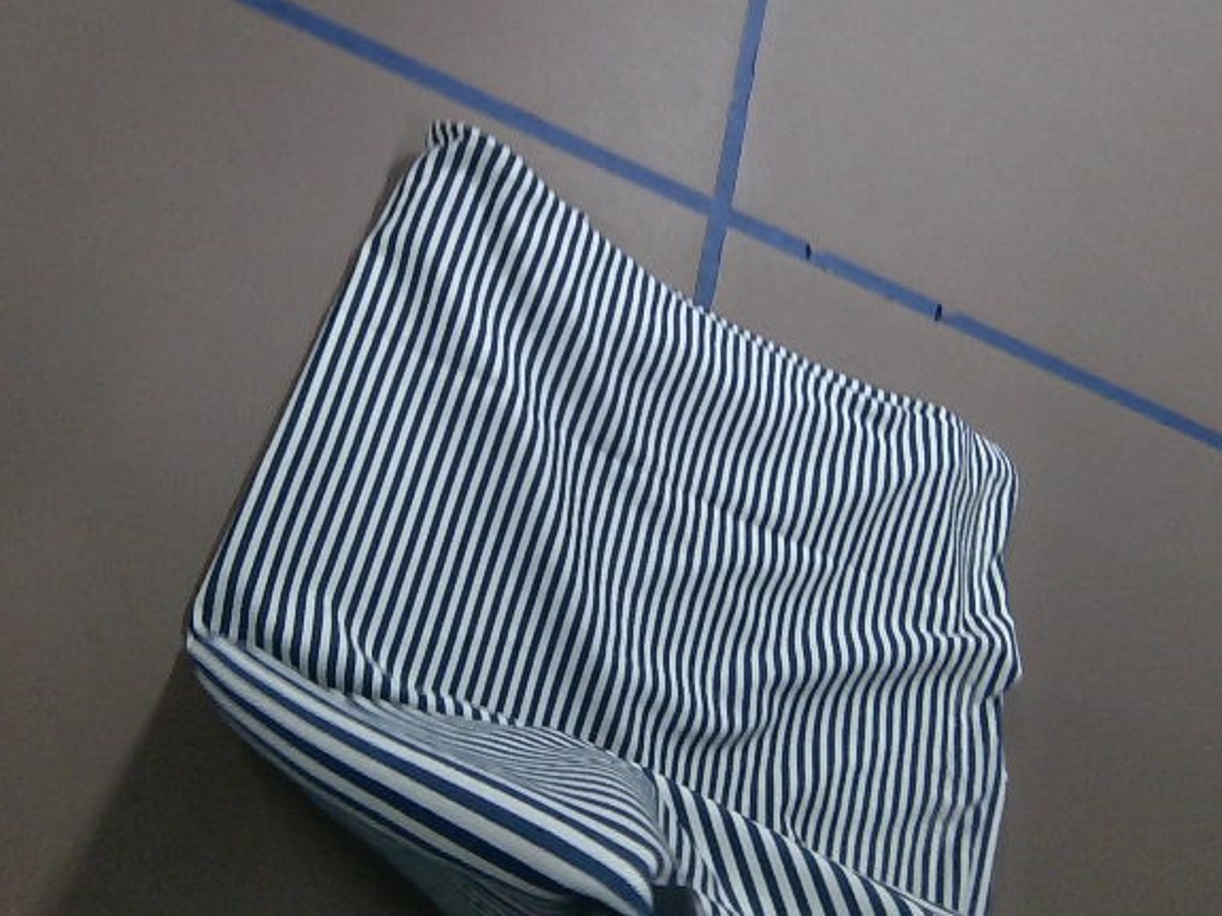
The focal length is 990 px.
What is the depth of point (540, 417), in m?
0.382
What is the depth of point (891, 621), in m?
0.422
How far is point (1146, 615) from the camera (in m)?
0.494
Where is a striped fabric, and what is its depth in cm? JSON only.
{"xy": [602, 598], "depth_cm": 37.1}
